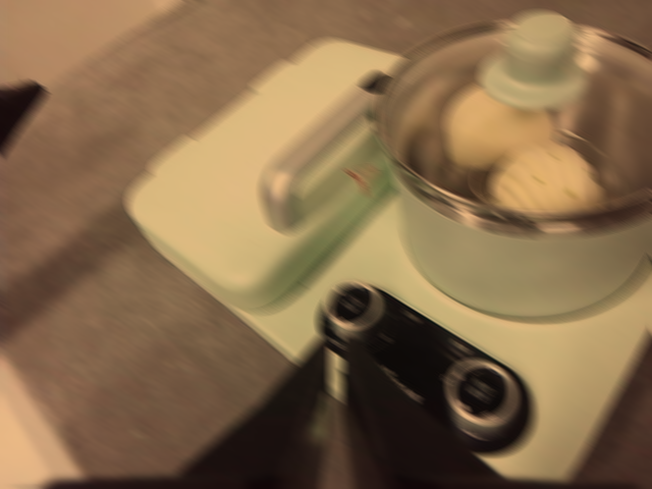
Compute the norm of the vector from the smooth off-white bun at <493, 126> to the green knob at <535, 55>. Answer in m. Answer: 0.065 meters
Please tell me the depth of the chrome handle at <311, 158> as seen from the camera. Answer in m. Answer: 0.289 meters
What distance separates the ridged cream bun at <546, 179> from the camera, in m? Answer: 0.247 meters
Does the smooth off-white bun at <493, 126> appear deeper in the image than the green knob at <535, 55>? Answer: yes
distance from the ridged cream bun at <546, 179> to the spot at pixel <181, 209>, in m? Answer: 0.244 meters
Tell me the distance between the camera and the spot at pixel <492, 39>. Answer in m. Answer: 0.280 meters
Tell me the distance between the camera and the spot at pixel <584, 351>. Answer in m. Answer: 0.250 meters
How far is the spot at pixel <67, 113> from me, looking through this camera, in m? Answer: 0.650 meters
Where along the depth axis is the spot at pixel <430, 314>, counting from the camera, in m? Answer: 0.284 meters
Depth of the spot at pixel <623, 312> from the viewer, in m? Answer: 0.258 meters
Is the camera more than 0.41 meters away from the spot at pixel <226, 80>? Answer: yes
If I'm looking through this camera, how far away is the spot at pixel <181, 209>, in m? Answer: 0.339 meters
